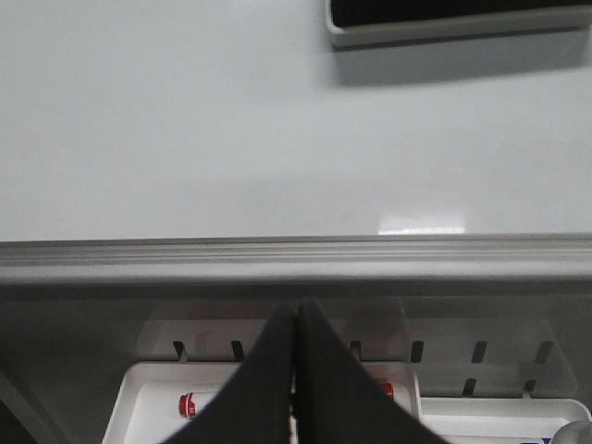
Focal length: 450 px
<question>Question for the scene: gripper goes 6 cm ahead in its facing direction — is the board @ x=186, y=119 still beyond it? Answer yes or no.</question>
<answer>yes</answer>
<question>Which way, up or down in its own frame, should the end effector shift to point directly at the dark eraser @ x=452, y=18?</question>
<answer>up</answer>
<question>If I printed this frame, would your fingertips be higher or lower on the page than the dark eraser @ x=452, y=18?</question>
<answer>lower</answer>
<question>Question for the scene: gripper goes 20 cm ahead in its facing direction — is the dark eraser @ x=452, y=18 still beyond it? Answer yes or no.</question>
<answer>no</answer>
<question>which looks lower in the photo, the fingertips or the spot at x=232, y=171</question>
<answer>the fingertips</answer>
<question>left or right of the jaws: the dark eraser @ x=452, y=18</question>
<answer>right</answer>
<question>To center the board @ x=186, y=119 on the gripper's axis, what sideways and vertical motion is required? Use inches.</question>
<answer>left 2.1 in; up 1.4 in</answer>
